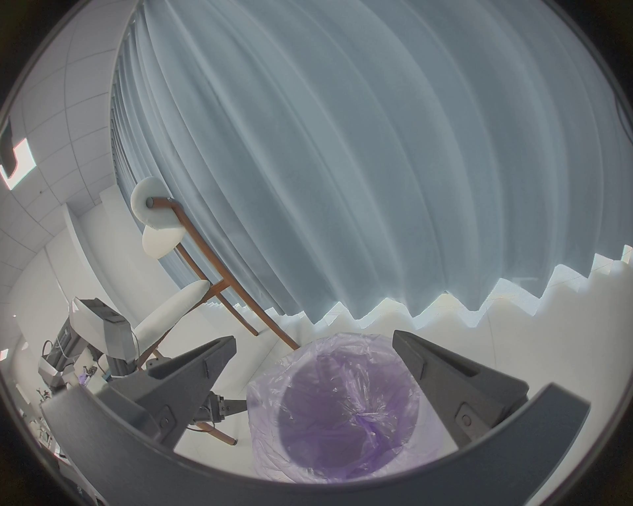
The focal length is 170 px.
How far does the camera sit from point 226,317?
46.95 inches

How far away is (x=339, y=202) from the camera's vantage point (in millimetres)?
449

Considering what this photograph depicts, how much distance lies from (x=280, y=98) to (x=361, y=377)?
2.159 ft

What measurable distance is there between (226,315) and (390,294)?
4.021 feet

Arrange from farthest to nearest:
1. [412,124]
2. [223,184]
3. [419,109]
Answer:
[223,184] > [412,124] > [419,109]

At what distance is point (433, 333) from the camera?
0.38 meters

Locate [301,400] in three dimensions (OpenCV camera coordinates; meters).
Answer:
(-0.022, 0.245, 0.229)

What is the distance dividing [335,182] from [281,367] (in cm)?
43.7

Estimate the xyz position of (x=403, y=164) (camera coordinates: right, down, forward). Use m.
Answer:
(0.184, -0.185, 0.306)

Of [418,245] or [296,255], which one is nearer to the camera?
[418,245]

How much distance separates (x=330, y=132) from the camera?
1.001 ft

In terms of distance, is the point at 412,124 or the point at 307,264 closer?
the point at 412,124

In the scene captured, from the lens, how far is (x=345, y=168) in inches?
13.90

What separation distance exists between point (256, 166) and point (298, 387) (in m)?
0.60

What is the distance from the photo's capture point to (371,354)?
231mm

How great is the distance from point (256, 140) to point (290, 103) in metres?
0.13

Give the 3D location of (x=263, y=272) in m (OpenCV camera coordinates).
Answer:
(-0.221, 0.085, 0.711)

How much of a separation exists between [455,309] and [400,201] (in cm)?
35.7

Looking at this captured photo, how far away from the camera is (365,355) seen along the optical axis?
0.791ft

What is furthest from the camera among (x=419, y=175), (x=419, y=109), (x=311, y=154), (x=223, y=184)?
(x=223, y=184)

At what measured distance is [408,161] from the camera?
0.31 metres

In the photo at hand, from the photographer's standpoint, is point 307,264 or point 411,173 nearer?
point 411,173

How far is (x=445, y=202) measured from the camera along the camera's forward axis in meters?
0.29
